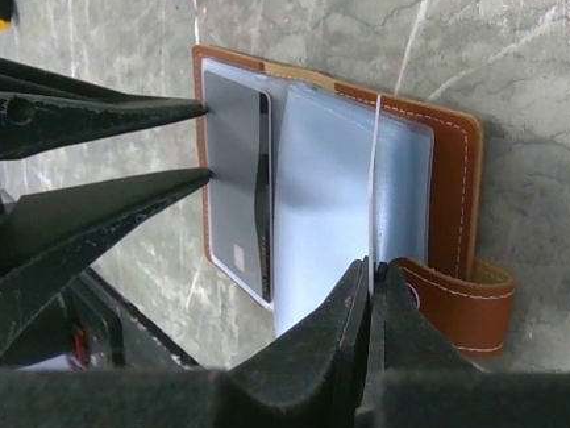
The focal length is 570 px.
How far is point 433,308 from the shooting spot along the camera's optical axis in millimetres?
152

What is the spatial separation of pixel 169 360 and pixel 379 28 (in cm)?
27.8

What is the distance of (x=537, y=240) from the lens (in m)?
0.138

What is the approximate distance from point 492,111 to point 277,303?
0.388ft

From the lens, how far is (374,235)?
165mm

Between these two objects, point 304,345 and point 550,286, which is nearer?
point 304,345

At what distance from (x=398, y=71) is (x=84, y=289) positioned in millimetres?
387

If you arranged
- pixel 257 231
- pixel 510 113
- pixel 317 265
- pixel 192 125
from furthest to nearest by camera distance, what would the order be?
pixel 192 125, pixel 257 231, pixel 317 265, pixel 510 113

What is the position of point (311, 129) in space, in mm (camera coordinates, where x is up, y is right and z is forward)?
(27, 9, 187)

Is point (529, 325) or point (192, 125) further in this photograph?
point (192, 125)

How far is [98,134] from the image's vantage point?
0.211 metres

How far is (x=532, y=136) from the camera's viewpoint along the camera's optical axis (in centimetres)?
13.4

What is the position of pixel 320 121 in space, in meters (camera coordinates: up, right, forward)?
(0.029, 0.012, 0.183)

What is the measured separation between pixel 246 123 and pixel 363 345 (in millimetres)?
142

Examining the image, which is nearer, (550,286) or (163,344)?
(550,286)

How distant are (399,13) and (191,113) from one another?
0.107m

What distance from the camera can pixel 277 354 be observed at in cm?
8.7

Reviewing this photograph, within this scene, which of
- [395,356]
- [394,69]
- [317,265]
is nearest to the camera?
[395,356]

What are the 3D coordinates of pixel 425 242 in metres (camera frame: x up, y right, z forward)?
(-0.008, 0.041, 0.162)

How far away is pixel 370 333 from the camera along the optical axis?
0.318 ft

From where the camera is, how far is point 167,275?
358 millimetres

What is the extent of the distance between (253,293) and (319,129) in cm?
8.8

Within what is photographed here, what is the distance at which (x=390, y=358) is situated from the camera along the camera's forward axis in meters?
0.082
